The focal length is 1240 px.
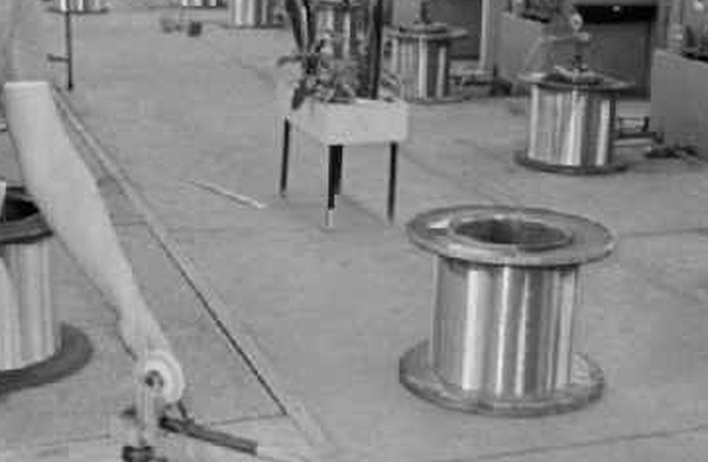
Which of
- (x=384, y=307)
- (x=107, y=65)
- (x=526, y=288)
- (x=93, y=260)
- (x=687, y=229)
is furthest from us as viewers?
(x=107, y=65)

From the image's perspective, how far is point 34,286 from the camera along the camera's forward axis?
12.2ft

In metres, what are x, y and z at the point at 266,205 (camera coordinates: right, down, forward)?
(-0.40, -0.12, 5.66)

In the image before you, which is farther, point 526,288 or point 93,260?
point 526,288

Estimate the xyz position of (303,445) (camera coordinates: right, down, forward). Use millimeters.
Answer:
(-131, 566, 3307)

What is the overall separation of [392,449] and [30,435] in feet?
3.16

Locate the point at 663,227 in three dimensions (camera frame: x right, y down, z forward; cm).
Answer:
(139, -2, 554)

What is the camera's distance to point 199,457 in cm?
255

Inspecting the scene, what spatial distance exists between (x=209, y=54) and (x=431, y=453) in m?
7.23

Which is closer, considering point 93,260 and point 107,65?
point 93,260

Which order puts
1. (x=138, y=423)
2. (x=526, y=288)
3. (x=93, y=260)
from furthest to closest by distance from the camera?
(x=526, y=288), (x=93, y=260), (x=138, y=423)

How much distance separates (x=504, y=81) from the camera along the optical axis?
8.52 m

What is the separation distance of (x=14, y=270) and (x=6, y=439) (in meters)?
0.56

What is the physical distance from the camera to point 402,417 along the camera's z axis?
351 cm

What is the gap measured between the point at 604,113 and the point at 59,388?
3615 millimetres

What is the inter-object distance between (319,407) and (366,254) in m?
1.49

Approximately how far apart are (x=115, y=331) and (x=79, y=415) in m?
0.66

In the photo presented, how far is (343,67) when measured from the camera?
17.3 ft

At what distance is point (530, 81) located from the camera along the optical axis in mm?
6359

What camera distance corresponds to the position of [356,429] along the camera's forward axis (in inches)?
135

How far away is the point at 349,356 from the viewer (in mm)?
3938

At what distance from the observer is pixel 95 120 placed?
24.2 feet
